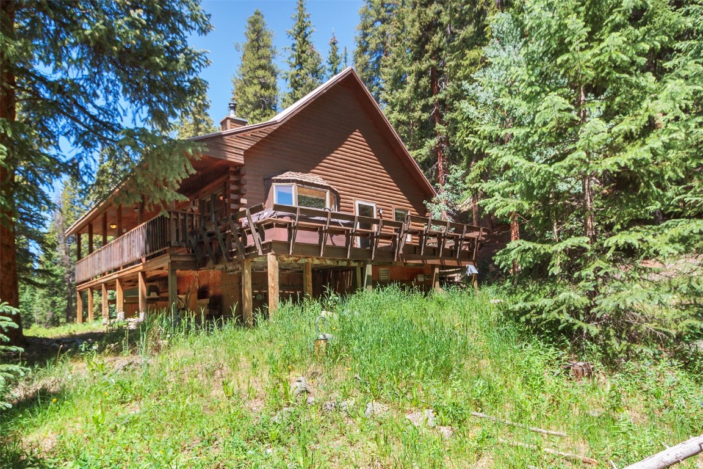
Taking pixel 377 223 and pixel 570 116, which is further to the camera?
pixel 377 223

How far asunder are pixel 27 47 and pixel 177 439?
7043 mm

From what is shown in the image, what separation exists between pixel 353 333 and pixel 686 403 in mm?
4242

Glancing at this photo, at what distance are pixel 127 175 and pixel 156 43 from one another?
8.84 feet

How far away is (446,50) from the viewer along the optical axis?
2294cm

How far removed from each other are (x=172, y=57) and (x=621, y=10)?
8442 mm

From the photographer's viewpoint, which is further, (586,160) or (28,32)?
(28,32)

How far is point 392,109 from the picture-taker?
27.6 meters

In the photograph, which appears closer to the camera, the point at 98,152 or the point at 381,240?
the point at 98,152

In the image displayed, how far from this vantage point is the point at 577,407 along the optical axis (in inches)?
218

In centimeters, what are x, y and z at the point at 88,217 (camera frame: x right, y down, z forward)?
(-1015, -65, 1750)

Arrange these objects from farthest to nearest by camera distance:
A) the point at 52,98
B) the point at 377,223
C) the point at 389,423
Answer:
the point at 377,223, the point at 52,98, the point at 389,423

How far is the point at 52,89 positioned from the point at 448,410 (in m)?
8.90

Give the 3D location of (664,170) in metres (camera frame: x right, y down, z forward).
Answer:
(4.56, -0.93, 6.59)

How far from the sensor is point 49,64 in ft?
28.7

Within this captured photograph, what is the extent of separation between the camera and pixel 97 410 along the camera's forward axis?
5.44 m

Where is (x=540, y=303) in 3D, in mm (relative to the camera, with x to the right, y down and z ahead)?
(2795, 1022, 6680)

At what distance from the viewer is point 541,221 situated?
7.78 m

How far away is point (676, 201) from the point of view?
7.83 m

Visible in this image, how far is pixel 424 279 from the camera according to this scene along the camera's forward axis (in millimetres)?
15750

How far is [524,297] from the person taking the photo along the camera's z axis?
7.22 metres

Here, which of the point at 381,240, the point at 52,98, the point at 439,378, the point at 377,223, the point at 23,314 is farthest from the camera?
the point at 23,314

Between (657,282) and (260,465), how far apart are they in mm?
5983
